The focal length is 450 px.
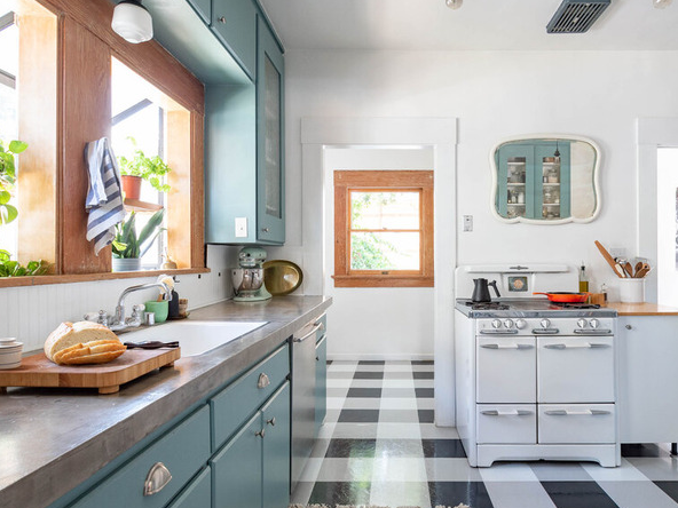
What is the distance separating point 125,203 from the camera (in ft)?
6.25

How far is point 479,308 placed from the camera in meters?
2.50

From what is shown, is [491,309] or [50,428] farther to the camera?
[491,309]

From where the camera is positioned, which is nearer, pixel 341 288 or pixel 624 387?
pixel 624 387

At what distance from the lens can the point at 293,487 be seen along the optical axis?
78.7 inches

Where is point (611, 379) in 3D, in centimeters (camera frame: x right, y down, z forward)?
(148, 68, 234)

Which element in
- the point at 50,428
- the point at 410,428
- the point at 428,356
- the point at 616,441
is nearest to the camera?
the point at 50,428

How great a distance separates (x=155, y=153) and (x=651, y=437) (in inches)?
125

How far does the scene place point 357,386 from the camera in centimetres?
393

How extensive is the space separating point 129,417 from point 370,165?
4378 mm

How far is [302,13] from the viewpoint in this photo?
8.79 feet

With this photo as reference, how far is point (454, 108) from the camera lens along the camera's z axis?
3.05m

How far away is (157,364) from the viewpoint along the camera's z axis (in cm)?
100

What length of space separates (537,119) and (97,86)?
8.61ft

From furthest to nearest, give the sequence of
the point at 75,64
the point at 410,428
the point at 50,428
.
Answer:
the point at 410,428 > the point at 75,64 > the point at 50,428

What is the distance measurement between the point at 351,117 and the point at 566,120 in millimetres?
1473

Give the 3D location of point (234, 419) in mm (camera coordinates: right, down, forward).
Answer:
(-289, 462, 1250)

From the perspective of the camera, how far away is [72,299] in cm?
151

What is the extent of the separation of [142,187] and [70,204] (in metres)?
0.53

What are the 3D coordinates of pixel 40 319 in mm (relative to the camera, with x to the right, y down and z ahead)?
(-875, 195, 1359)

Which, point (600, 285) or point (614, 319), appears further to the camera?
point (600, 285)

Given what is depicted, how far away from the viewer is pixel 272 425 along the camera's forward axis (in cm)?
160

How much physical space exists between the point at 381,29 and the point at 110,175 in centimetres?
200
